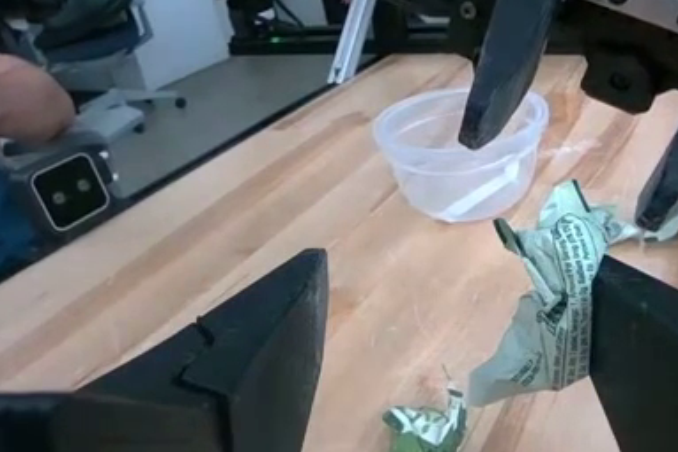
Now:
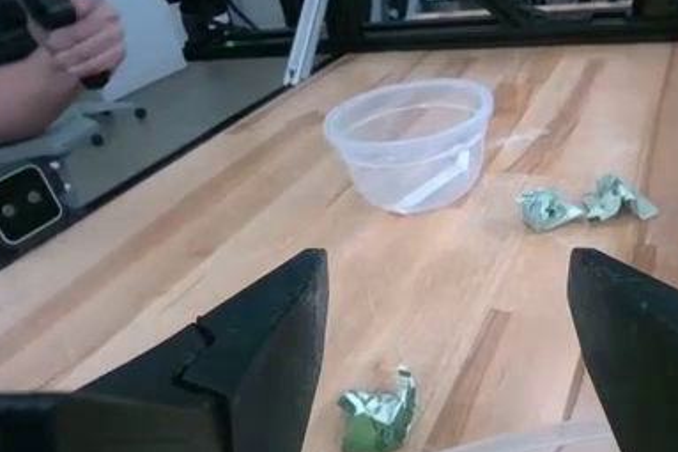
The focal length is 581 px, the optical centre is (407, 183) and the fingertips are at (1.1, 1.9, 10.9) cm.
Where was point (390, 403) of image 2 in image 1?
[438, 423]
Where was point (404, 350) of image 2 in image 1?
[451, 366]
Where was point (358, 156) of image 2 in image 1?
[405, 161]
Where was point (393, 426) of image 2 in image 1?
[441, 447]
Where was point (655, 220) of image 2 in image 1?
out of view
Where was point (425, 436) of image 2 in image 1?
out of view
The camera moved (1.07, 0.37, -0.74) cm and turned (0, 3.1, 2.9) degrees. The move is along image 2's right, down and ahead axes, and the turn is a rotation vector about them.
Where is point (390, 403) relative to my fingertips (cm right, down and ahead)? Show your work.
In image 1: (438, 423)
Lens distortion: small
With the camera's turn undone = (438, 423) rotated by (0, -3.1, -2.9) degrees = (419, 421)
Disparity in x = 419 − 390 = 29 px
Pixels from centre = 419 − 407 = 12 px
Depth = (focal length × move right − pixels from centre × move ahead) ÷ disparity = (581 × 1.07 − 12 × (-0.74)) ÷ 29 = (621.67 − (-8.88)) ÷ 29 = 630.55 ÷ 29 = 21.7 cm
Right of the camera = (x − centre x) × depth ÷ focal length = (390 − 407) × 21.7 ÷ 581 = -0.6 cm
Down from the camera = (y − centre y) × depth ÷ focal length = (403 − 183) × 21.7 ÷ 581 = 8.2 cm
From the fingertips = (right, down, depth) − fingertips = (-0.6, 8.2, 21.7) − (1.1, 1.9, 10.9) = (-1.7, 6.3, 10.8) cm
Between the fingers? no
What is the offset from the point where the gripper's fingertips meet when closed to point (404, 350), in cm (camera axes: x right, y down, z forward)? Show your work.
In image 1: (451, 366)
Lens distortion: small
With the camera's turn undone = (451, 366) rotated by (0, -3.1, -2.9) degrees = (429, 364)
Disparity in x = 429 − 404 = 25 px
Pixels from centre = 429 − 407 = 22 px
Depth = (focal length × move right − pixels from centre × move ahead) ÷ disparity = (581 × 1.07 − 22 × (-0.74)) ÷ 25 = (621.67 − (-16.28)) ÷ 25 = 637.95 ÷ 25 = 25.5 cm
Right of the camera = (x − centre x) × depth ÷ focal length = (404 − 407) × 25.5 ÷ 581 = -0.1 cm
Down from the camera = (y − centre y) × depth ÷ focal length = (350 − 183) × 25.5 ÷ 581 = 7.3 cm
From the fingertips = (right, down, depth) − fingertips = (-0.1, 7.3, 25.5) − (1.1, 1.9, 10.9) = (-1.2, 5.4, 14.6) cm
Between the fingers? no
